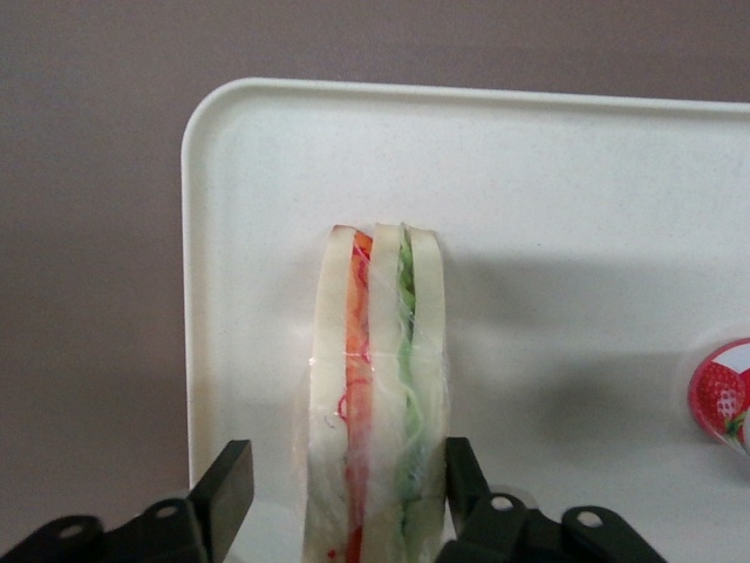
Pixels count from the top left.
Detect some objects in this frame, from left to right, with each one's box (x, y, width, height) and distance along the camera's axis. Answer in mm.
- white tray: [183, 80, 567, 483]; 195 mm
- wrapped sandwich: [304, 225, 144, 338]; 142 mm
- red strawberry container: [688, 338, 62, 117]; 186 mm

